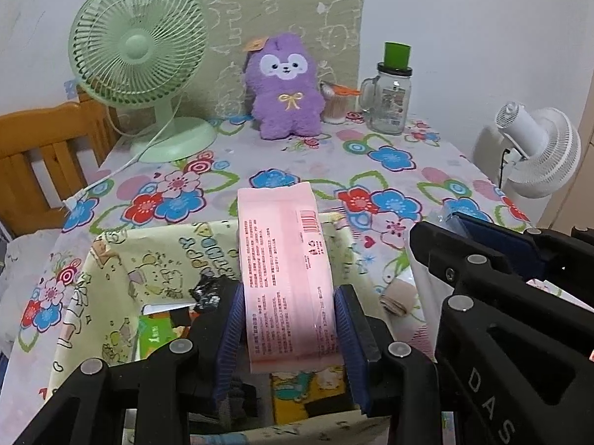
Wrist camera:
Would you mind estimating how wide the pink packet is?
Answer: 3.8 cm
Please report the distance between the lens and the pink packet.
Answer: 13.2 cm
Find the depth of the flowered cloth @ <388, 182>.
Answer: 45.4 cm
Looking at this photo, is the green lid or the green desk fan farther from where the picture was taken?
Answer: the green lid
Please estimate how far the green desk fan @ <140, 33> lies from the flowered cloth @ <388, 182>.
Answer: 43.3 cm
